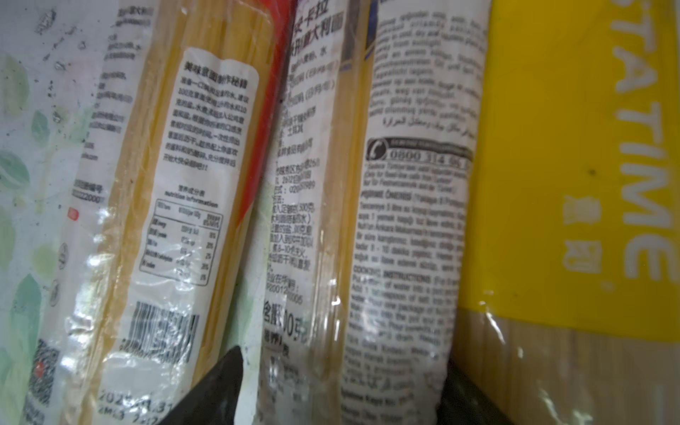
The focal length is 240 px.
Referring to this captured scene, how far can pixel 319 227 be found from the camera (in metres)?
0.08

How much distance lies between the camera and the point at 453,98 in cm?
7.3

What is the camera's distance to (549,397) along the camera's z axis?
0.07 m

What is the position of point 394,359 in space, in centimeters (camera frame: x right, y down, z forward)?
(1.8, 3.6, 6.9)

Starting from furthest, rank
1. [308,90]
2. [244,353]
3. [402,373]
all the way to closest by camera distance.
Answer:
[244,353] → [308,90] → [402,373]

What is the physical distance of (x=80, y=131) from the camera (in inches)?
5.87

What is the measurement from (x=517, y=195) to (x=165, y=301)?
0.14 metres

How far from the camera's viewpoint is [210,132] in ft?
0.34

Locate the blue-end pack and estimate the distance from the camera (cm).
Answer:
(404, 220), 7.1 cm

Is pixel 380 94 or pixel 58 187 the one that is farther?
pixel 58 187

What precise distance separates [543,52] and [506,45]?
0.01m

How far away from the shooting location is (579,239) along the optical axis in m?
0.07

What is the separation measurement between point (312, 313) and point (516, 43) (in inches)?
4.42

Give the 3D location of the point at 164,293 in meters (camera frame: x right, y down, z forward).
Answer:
(-0.072, 0.027, 0.101)

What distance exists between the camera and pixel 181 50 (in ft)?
0.34

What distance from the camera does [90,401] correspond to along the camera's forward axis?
0.10 metres

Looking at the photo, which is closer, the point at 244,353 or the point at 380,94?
the point at 380,94

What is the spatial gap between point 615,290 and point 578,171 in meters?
0.03
